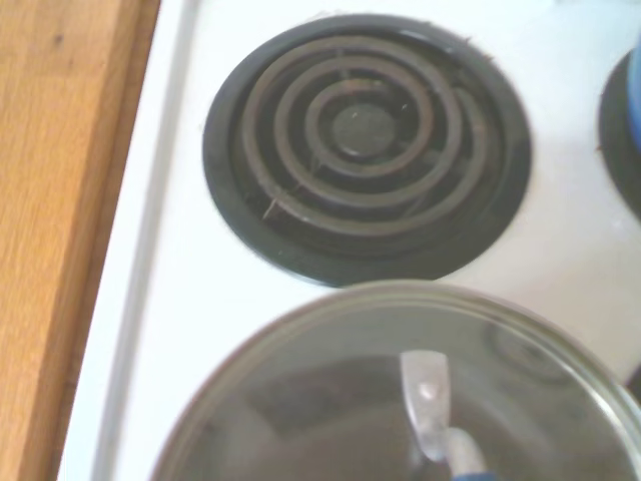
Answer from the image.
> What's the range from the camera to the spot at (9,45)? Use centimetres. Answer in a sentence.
From where the picture was taken, the spot at (9,45) is about 36.9 cm away.
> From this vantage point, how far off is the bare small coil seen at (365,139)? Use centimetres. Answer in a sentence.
The bare small coil seen at (365,139) lies at roughly 35.1 cm from the camera.
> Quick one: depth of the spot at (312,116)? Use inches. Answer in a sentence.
The camera is separated from the spot at (312,116) by 14.1 in.
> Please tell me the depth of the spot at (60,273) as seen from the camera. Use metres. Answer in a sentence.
From where the picture was taken, the spot at (60,273) is about 0.316 m away.
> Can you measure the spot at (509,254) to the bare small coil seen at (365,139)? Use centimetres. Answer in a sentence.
The spot at (509,254) and the bare small coil seen at (365,139) are 10.5 cm apart.
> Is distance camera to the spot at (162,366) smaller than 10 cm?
No.
